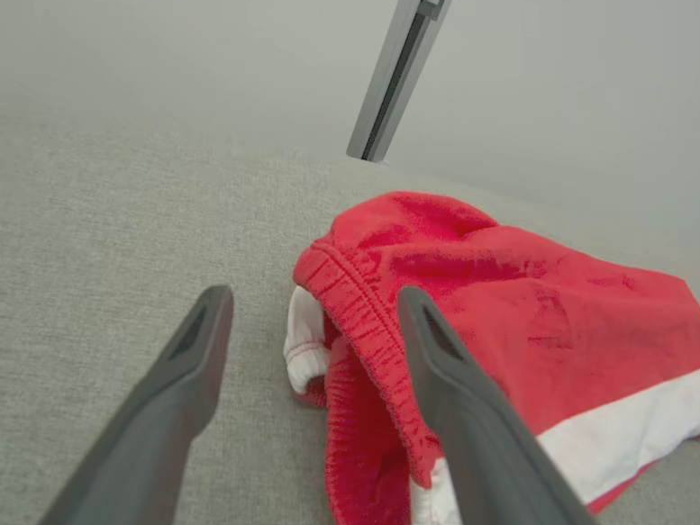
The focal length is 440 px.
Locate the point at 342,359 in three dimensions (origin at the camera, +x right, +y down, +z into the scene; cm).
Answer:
(-0.3, 3.7, 16.6)

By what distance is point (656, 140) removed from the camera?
31.91 inches

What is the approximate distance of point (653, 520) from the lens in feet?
0.685

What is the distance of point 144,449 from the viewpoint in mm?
63

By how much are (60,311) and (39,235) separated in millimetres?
57

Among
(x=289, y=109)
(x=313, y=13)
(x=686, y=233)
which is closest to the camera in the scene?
(x=313, y=13)

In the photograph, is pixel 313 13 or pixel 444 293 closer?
pixel 444 293

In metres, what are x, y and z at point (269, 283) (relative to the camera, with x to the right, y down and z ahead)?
(-0.045, 0.012, 0.241)

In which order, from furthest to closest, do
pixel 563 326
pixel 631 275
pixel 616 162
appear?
pixel 616 162, pixel 631 275, pixel 563 326

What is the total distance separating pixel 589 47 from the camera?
69.4cm

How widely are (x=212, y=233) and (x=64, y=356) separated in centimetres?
11.0

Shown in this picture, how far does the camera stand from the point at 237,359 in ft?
0.647

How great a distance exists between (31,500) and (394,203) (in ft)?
0.577

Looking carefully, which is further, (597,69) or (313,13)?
(597,69)

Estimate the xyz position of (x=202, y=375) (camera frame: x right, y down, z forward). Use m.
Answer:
(-0.027, 0.021, 0.077)

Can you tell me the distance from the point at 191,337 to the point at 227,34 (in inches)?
25.05

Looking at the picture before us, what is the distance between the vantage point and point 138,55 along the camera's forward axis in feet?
1.990

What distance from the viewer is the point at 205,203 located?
284 mm

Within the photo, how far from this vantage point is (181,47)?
60.8cm

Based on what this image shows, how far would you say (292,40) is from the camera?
2.049ft

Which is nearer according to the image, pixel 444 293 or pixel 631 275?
pixel 444 293

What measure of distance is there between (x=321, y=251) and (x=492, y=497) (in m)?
0.113

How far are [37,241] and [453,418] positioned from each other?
0.228 meters
